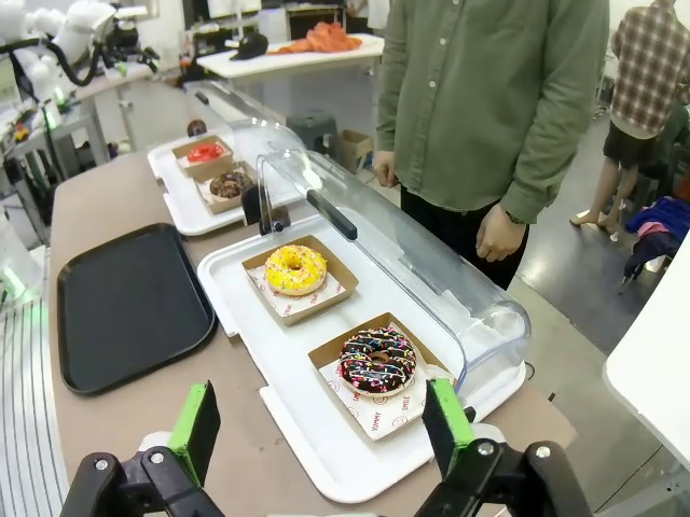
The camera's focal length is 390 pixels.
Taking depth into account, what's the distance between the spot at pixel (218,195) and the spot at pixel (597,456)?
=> 147.0 cm.
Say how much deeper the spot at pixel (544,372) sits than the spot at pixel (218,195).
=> 58.7 cm.
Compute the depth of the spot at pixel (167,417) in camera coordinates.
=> 43.6 cm.
